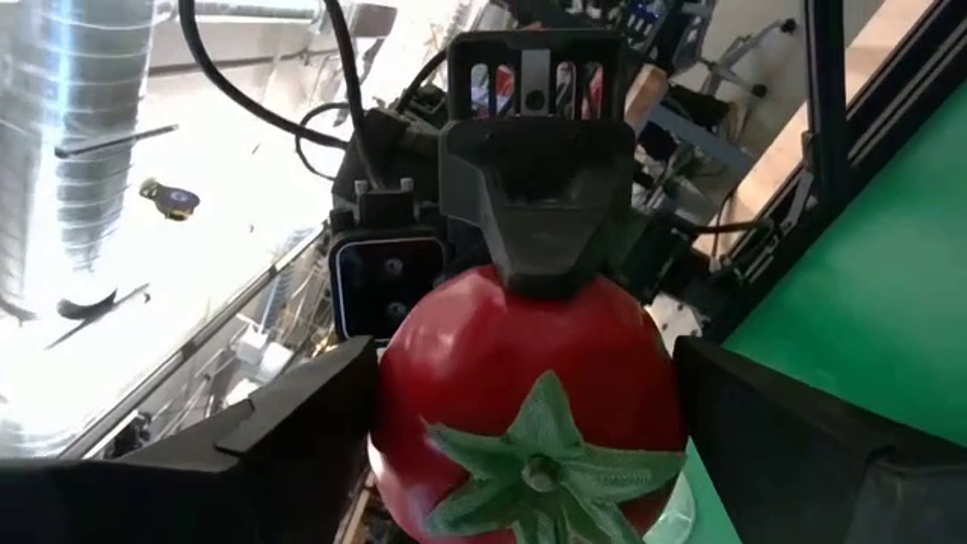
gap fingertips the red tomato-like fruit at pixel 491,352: 2.8 cm
